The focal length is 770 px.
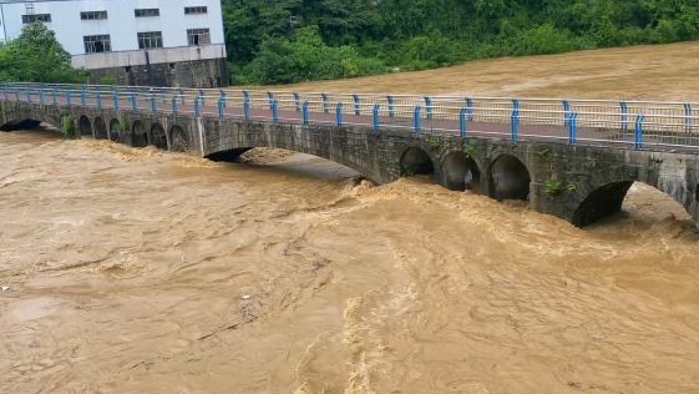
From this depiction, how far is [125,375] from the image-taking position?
457 inches

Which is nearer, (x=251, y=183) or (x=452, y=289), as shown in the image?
(x=452, y=289)

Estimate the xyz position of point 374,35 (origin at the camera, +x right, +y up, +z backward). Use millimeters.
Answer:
(2133, 13847, -66050)

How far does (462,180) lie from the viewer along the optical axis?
19845 mm

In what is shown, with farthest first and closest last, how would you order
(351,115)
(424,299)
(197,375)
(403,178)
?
(351,115) > (403,178) > (424,299) > (197,375)

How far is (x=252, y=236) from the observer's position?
18406 mm

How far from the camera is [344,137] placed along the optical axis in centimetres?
2204

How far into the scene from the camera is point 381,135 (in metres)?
21.0

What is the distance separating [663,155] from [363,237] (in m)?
6.54

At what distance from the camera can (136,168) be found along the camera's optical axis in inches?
1095

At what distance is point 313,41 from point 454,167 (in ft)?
137

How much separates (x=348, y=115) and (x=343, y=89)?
2349cm

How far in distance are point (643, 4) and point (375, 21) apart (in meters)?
21.4

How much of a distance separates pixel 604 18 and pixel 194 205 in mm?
48700

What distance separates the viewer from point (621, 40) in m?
60.2

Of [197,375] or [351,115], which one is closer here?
[197,375]

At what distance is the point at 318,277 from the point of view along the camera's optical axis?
1527cm

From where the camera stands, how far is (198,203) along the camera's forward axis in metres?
22.0

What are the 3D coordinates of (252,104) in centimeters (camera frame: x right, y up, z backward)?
(-336, 321, -2658)

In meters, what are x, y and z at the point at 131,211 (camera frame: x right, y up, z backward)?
(-6.12, -0.40, -21.58)

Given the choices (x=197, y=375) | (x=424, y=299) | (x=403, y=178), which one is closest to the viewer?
(x=197, y=375)

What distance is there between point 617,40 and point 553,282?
5141cm

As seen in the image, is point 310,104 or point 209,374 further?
point 310,104
